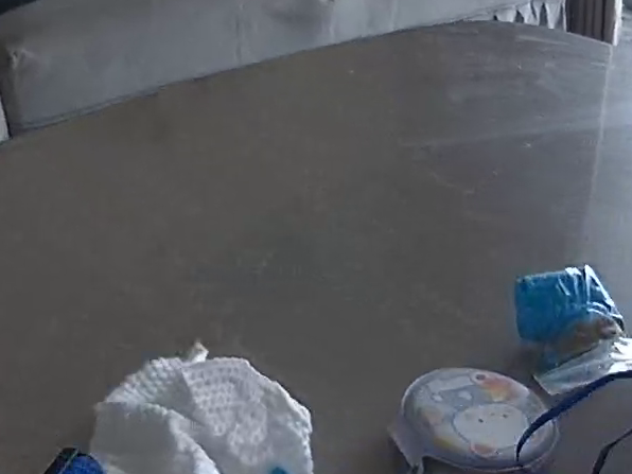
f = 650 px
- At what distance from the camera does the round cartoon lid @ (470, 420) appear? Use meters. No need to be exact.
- The camera is 0.22 meters from the round cartoon lid @ (470, 420).
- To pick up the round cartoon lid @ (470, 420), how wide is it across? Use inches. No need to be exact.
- roughly 2 inches
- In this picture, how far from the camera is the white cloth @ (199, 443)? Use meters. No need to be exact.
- 0.20 meters from the camera.
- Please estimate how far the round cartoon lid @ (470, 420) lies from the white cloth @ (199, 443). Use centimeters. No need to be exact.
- About 9 centimeters apart.
